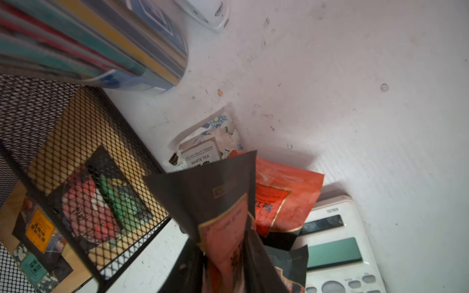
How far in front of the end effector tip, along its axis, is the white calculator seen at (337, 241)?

roughly 0.028 m

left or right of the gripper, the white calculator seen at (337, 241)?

right

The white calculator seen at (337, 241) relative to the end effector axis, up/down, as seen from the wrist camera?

0.040 m down

